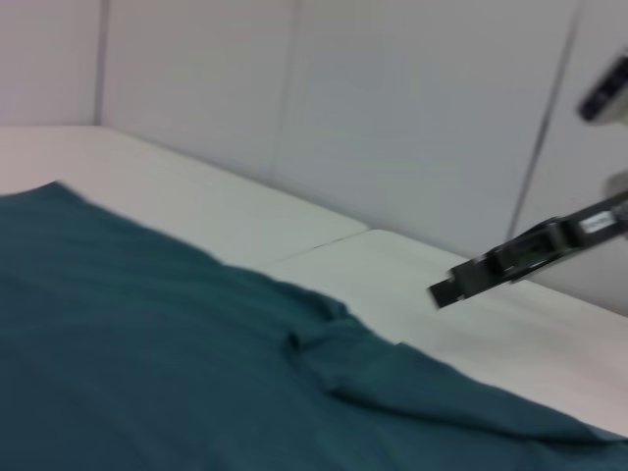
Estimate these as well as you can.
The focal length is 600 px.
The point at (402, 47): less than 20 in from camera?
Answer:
nope
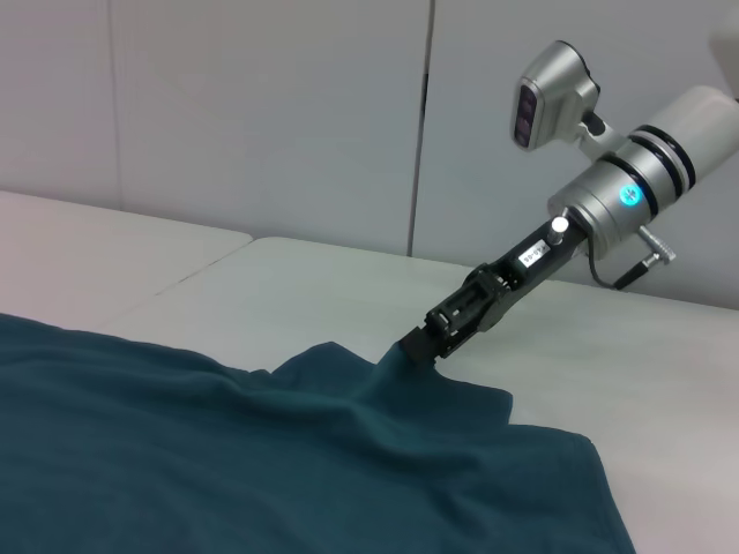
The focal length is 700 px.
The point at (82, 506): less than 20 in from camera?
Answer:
yep
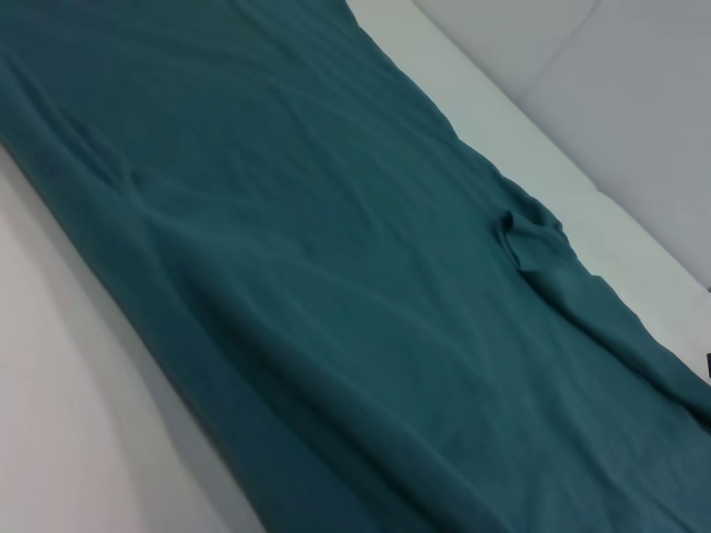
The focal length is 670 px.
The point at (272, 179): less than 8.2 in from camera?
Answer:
nope
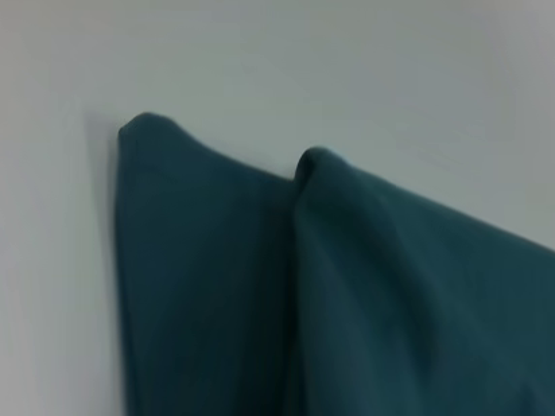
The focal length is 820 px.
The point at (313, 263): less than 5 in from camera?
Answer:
nope
